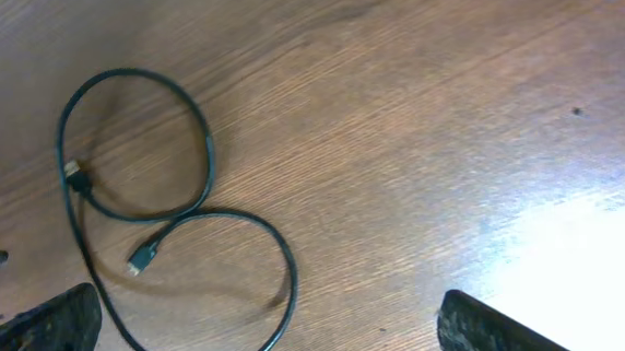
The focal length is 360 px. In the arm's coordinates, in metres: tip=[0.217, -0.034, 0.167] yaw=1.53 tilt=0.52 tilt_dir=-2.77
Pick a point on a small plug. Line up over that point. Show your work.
Small plug: pixel (77, 176)
Going straight down, the gripper lands at: (325, 232)
Gap right in the picture ≈ -0.218 m
Gap up in the picture ≈ 0.042 m
Picture right, in the arm's axes = (cos(yaw), sin(yaw)) = (cos(1.53), sin(1.53)) = (0.041, 0.999)
Picture up, in the arm's axes = (-sin(yaw), cos(yaw)) = (-0.999, 0.041)
Move = gap right × picture right + gap up × picture up = -0.218 × (0.041, 0.999) + 0.042 × (-0.999, 0.041) = (-0.051, -0.216) m
New position = tip + move = (0.217, -0.034) + (-0.051, -0.216) = (0.166, -0.250) m
Length of the move = √((-0.051)² + (-0.216)²) = 0.222 m
Lined up to begin with (within 0.02 m)? 0.222 ≥ 0.02, so no
